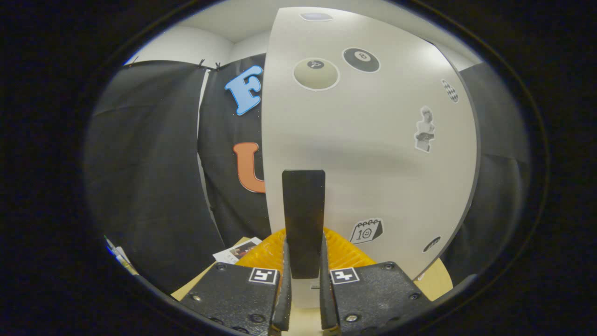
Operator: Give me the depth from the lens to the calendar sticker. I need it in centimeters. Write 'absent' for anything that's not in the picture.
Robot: Maybe 16.5 cm.
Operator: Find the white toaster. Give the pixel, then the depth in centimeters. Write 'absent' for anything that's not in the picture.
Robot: absent
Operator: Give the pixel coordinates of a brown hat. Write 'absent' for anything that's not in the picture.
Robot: absent
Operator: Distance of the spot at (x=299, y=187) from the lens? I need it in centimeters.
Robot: It's 10.8 cm away.
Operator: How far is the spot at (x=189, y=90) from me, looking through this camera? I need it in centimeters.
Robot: Depth: 71.2 cm.
